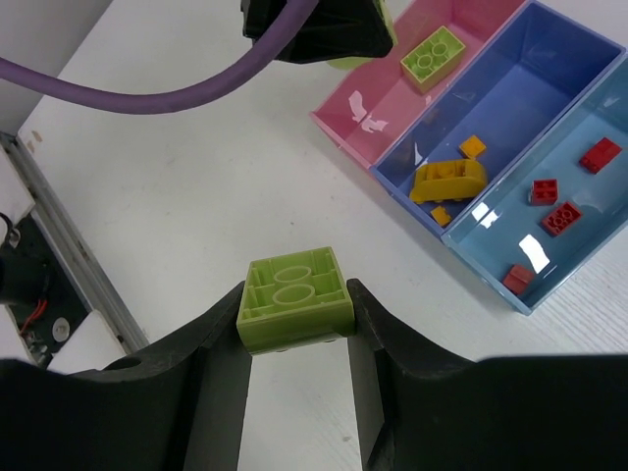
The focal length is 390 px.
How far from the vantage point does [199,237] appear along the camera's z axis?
0.435 metres

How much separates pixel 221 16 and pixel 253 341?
0.486 metres

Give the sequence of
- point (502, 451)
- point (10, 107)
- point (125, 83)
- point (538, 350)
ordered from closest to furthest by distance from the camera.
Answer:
point (502, 451)
point (538, 350)
point (125, 83)
point (10, 107)

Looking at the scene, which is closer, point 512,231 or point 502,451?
point 502,451

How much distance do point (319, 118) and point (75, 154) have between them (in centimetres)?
40.0

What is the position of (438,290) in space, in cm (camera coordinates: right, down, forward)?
(10.5, 4.5, 33.2)

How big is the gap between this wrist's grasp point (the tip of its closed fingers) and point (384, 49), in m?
0.185

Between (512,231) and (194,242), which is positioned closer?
(512,231)

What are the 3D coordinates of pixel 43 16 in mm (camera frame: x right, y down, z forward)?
(-417, -340, 587)

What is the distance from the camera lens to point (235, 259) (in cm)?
41.3

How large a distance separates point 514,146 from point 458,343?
0.564ft

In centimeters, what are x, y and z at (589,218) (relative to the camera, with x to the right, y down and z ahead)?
(21.0, -1.5, 29.5)

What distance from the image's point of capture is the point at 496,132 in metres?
0.332

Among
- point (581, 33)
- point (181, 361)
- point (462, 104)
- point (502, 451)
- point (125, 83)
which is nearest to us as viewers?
point (502, 451)

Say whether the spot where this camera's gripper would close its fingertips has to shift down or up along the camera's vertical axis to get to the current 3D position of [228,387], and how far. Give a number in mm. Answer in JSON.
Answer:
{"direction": "down", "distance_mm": 18}

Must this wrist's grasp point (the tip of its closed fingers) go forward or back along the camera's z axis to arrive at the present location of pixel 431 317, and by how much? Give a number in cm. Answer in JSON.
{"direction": "forward", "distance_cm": 18.2}

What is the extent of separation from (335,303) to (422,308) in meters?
0.247

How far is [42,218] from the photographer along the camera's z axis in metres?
0.535

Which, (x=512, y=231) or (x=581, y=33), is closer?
(x=581, y=33)

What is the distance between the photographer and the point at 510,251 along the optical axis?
313 millimetres

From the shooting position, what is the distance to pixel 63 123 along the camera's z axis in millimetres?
558

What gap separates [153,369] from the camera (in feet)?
0.227

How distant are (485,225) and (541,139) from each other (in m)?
0.087

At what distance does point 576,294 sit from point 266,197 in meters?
0.291

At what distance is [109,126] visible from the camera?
52.0 centimetres

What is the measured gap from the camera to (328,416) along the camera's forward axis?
1.150ft

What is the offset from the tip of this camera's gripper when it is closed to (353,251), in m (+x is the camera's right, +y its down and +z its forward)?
(0.041, -0.007, 0.217)
